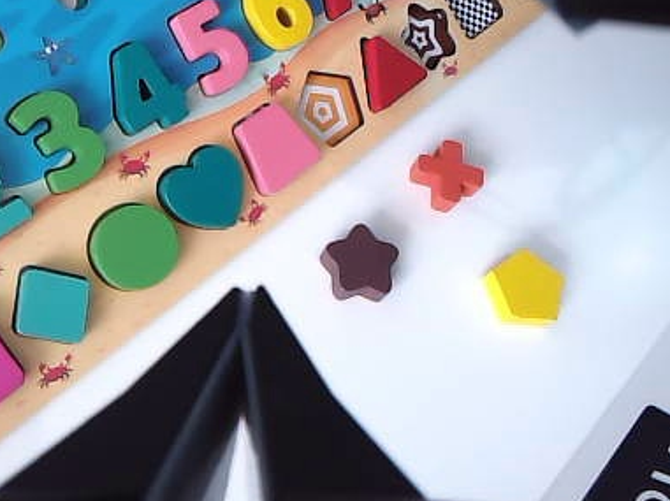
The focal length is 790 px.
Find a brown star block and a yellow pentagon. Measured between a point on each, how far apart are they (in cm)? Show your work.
Brown star block: pixel (359, 261), depth ≈ 34.9 cm
Yellow pentagon: pixel (524, 283), depth ≈ 36.9 cm
Difference in the image plane ≈ 7.9 cm
Depth difference = 36.9 - 34.9 = 2.0 cm
Straight-line distance = √(difference in the image plane² + depth difference²) = √(7.9² + 2.0²) = 8.1 cm
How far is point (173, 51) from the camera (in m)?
0.34
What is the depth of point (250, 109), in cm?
35.3
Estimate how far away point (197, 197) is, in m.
0.33
